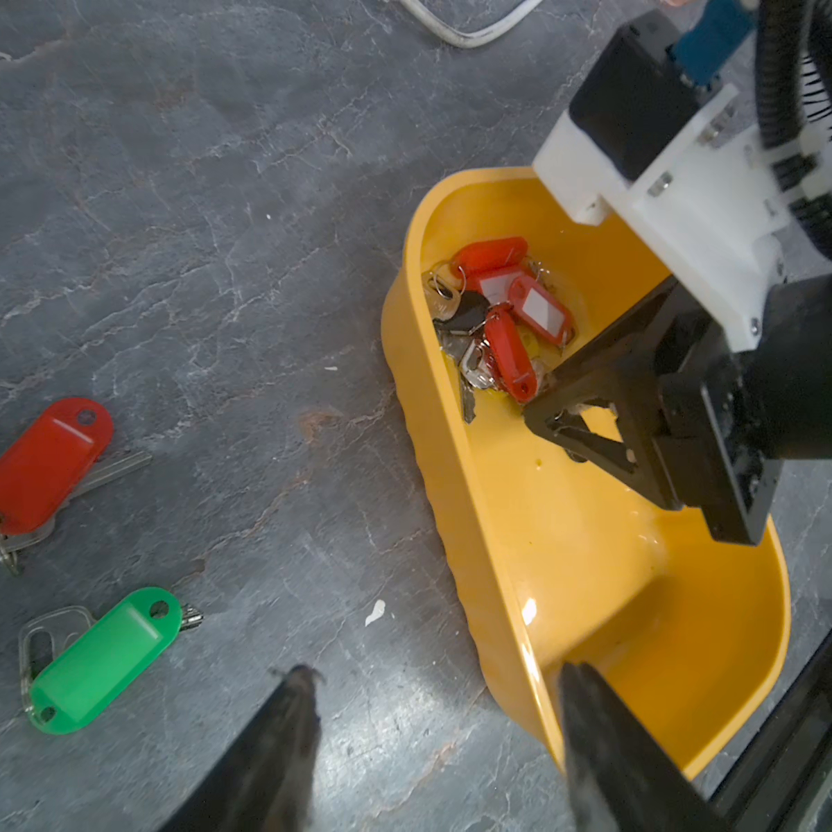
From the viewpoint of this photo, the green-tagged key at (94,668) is 16 centimetres away.
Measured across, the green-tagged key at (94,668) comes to 2 centimetres.
